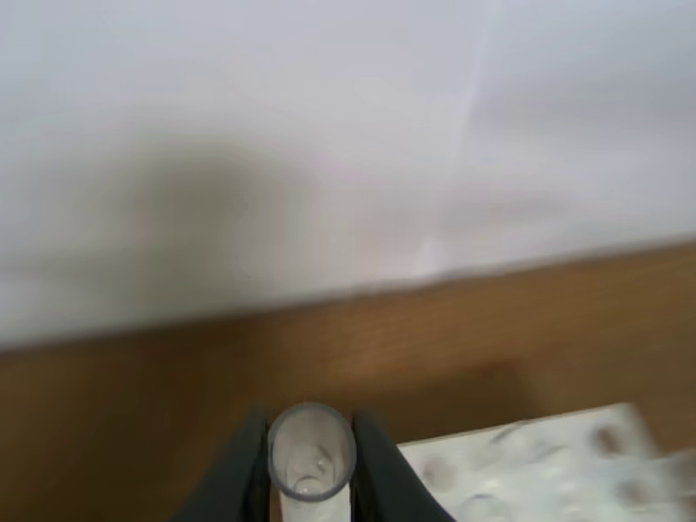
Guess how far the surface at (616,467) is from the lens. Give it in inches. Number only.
9.0

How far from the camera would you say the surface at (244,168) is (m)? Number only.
0.256

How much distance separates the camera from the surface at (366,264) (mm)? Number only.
362

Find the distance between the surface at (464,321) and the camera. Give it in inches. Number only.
14.6

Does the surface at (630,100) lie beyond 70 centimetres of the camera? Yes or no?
No

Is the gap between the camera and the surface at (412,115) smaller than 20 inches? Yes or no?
Yes

